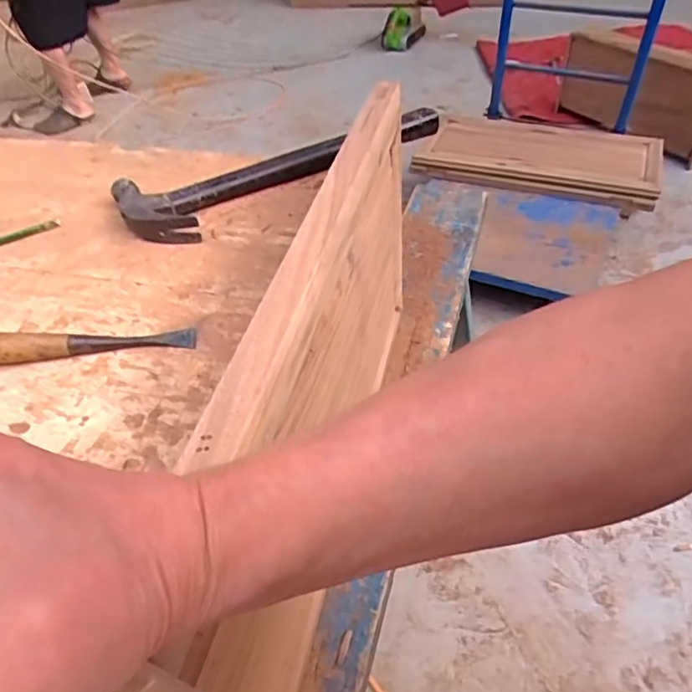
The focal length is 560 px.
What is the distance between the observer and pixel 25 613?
0.365 ft

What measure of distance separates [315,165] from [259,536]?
0.565 m

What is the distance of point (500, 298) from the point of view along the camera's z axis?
1498mm

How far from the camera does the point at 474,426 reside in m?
0.185

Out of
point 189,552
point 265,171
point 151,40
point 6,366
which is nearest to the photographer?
point 189,552

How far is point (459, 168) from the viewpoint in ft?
5.574

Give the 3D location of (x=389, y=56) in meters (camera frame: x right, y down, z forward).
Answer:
(0.195, -1.297, 2.515)

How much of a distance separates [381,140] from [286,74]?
223.7 centimetres

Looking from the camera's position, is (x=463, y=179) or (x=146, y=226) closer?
(x=146, y=226)

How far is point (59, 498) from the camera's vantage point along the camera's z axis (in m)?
0.135

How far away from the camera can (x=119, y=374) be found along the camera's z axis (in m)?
0.466

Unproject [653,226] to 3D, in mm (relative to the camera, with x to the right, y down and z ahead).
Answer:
(961, -374, 1744)

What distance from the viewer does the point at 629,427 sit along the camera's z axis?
0.189m

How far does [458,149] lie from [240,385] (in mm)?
1586

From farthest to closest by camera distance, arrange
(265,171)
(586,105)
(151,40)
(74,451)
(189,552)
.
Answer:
(151,40) > (586,105) > (265,171) > (74,451) > (189,552)

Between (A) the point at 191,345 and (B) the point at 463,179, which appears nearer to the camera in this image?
(A) the point at 191,345

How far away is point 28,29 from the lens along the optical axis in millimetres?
2085

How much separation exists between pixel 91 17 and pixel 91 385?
256.1 centimetres

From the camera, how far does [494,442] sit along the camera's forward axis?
0.599 ft

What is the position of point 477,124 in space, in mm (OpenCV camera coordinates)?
(418, -706, 1782)

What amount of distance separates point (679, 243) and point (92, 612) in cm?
189.0

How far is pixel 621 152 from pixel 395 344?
1.277m
